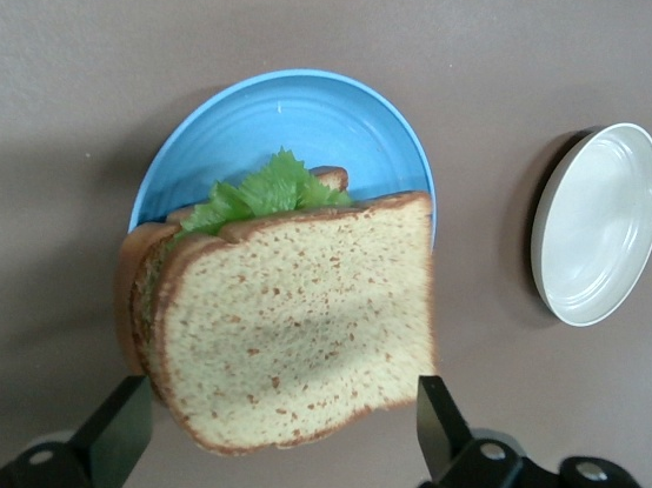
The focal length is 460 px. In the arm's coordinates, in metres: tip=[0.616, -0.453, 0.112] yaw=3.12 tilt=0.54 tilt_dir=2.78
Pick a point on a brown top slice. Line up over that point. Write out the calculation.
Brown top slice: at (300, 338)
Where the gripper would land: (246, 338)
Offset right in the image ~ 0.026 m
Offset up in the image ~ -0.007 m
Image right, in the arm's axes = (cos(yaw), sin(yaw)) = (cos(3.12), sin(3.12)) = (-1.000, 0.022)
Image up, in the arm's axes = (-sin(yaw), cos(yaw)) = (-0.022, -1.000)
Move = offset right * image right + offset up * image up = 0.026 * (-1.000, 0.022) + (-0.007) * (-0.022, -1.000) = (-0.026, 0.008) m
Goal = tip + move = (0.616, -0.453) + (-0.026, 0.008) = (0.590, -0.445) m
Length of the move = sqrt((-0.026)**2 + 0.008**2) = 0.027 m
Lined up already (within 0.02 m)? 0.027 >= 0.02, so no
